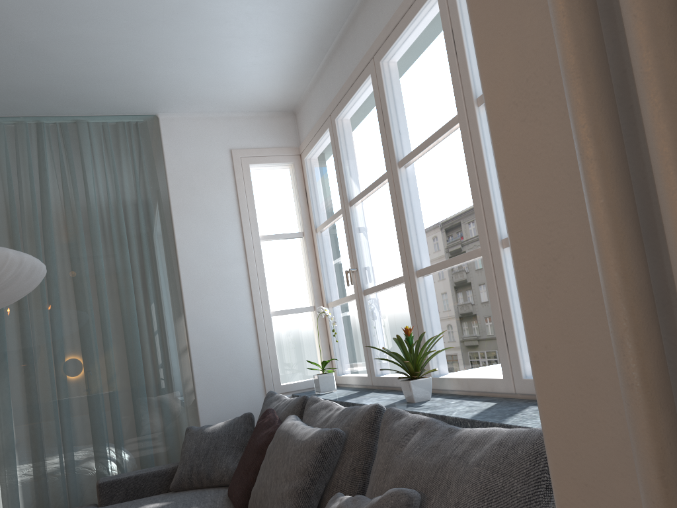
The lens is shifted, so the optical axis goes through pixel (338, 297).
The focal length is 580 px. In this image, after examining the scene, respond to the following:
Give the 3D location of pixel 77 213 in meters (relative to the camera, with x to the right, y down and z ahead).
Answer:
(-1.63, -0.53, 3.66)

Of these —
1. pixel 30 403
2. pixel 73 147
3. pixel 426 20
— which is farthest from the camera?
pixel 426 20

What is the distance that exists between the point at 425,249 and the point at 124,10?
3205 centimetres

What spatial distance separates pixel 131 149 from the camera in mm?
3817

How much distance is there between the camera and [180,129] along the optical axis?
3938 millimetres

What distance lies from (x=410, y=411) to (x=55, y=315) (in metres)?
2.41

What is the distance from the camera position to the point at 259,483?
237cm

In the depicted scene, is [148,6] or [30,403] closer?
[148,6]

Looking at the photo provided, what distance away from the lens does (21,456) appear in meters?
3.41

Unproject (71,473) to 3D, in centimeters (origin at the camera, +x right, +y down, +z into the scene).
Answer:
(-159, 105, 348)

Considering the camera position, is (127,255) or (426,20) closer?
(127,255)

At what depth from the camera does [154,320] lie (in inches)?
147

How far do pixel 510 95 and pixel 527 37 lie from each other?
1.8 inches

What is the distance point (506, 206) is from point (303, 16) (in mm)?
2853

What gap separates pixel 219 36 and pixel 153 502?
2.45 meters

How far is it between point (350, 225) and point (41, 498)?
241 centimetres

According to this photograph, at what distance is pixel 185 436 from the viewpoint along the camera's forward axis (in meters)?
3.42

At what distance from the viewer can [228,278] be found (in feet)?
12.9

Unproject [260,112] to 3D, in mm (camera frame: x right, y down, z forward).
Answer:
(-551, -1307, 4114)

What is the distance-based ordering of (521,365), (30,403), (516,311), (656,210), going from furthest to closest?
1. (516,311)
2. (30,403)
3. (521,365)
4. (656,210)

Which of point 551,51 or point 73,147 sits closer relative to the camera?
point 551,51

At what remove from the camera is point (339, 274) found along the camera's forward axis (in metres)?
35.1

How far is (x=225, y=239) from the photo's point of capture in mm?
3947
